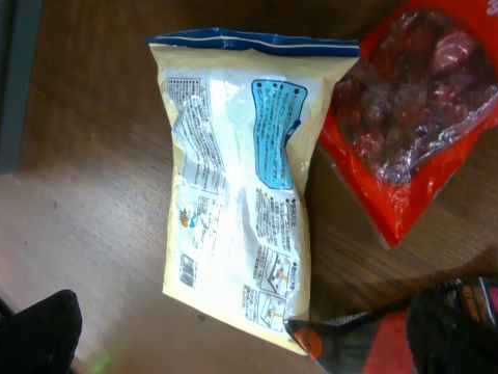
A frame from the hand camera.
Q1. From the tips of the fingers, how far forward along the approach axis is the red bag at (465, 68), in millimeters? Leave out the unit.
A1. 86

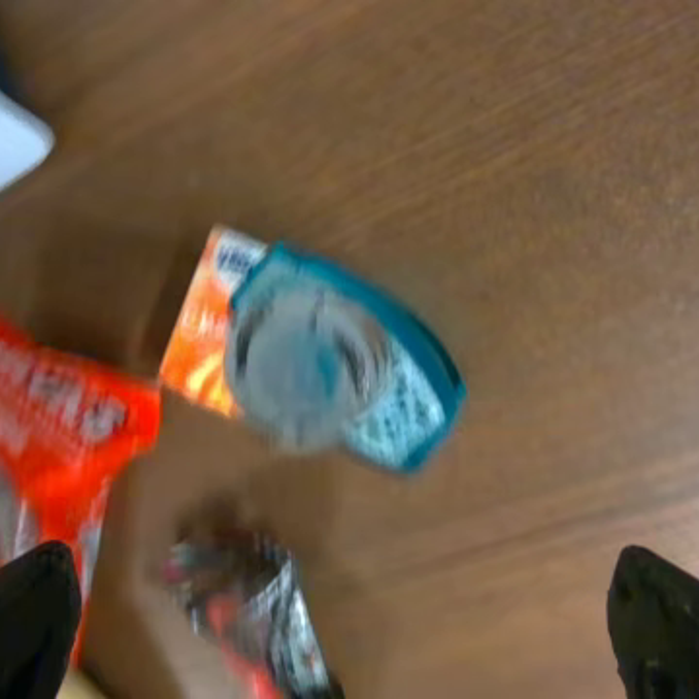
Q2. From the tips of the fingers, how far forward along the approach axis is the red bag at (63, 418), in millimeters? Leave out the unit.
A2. 170

